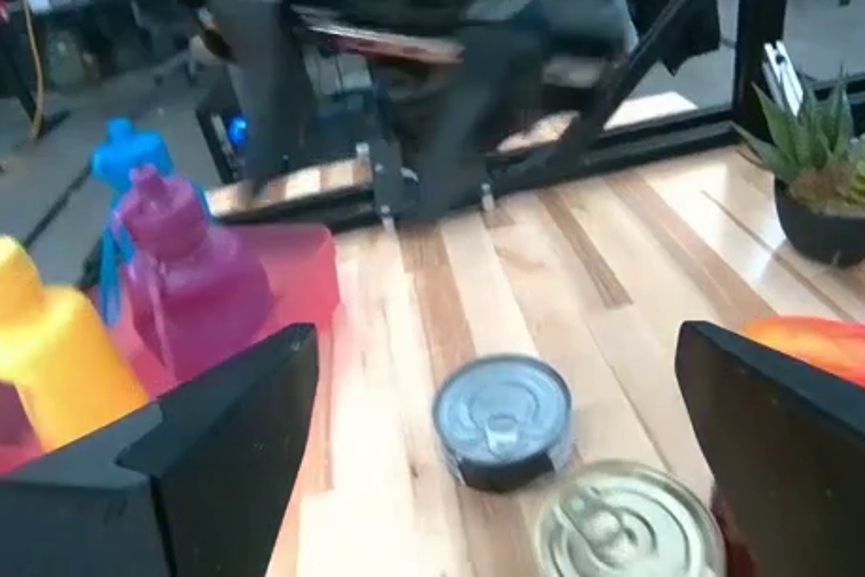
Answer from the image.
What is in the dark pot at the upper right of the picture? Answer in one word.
Plant
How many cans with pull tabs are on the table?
There are two cans with pull tabs.
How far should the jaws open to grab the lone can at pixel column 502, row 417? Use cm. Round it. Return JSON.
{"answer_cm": 8}
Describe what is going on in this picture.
Two dark gripper fingers reach over a striped wooden tabletop with metal-topped cans between them. Colourful plastic bottles sit in a pinkish-red container on the left, and there is something bright orange on the right. Behind the table are a dark metal frame and a blurry background.
